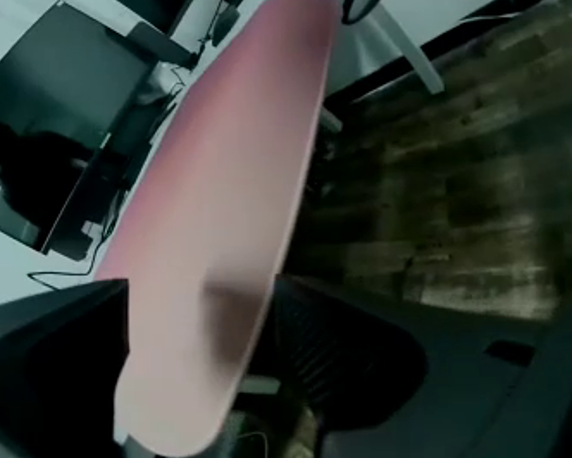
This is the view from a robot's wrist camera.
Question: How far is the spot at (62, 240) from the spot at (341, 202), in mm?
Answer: The distance is about 1019 mm.

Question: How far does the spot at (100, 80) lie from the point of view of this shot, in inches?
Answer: Estimated at 18.4 in.

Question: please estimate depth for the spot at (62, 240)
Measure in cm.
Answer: Looks like 51.7 cm.

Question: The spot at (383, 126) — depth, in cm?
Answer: Looks like 107.2 cm.

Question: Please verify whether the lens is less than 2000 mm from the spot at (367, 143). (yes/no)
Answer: yes

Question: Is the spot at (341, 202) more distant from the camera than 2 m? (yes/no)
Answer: no

